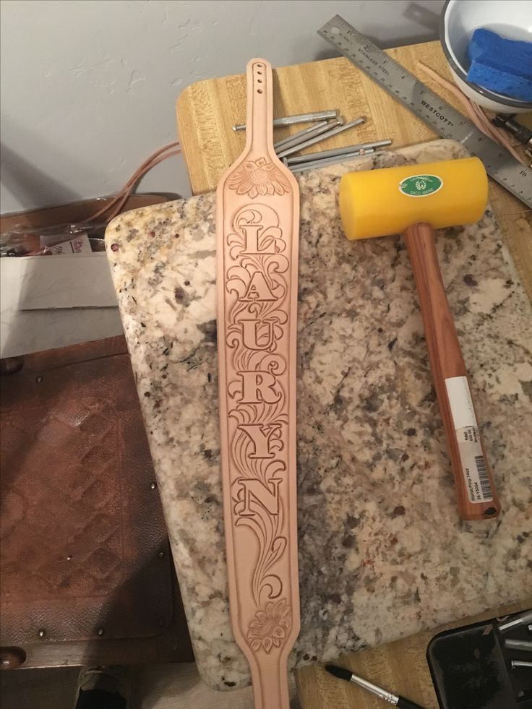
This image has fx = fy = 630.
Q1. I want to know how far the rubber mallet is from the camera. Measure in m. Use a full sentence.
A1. The camera sees the rubber mallet at a depth of 0.517 m.

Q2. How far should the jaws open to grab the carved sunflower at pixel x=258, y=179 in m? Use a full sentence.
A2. Measured across, the carved sunflower at pixel x=258, y=179 comes to 0.046 m.

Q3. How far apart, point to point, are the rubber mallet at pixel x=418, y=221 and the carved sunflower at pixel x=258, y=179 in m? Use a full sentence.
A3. Measured in 3D, the distance from the rubber mallet at pixel x=418, y=221 to the carved sunflower at pixel x=258, y=179 is 0.141 m.

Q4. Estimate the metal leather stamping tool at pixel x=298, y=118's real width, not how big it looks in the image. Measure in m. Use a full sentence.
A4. Measured across, the metal leather stamping tool at pixel x=298, y=118 comes to 0.008 m.

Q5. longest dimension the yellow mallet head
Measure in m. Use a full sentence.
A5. Measured end to end, the yellow mallet head is approximately 0.121 m.

